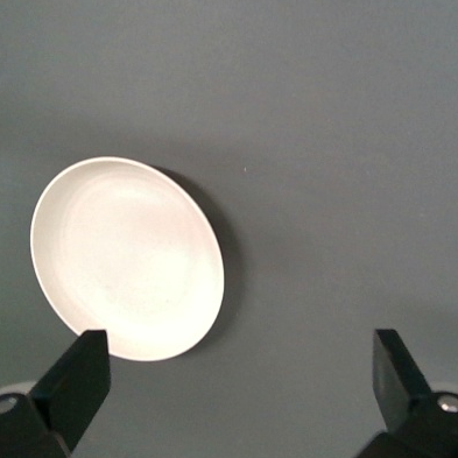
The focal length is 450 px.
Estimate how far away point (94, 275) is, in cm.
44.5
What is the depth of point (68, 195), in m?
0.418
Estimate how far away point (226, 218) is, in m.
0.402
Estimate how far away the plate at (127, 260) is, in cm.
40.6
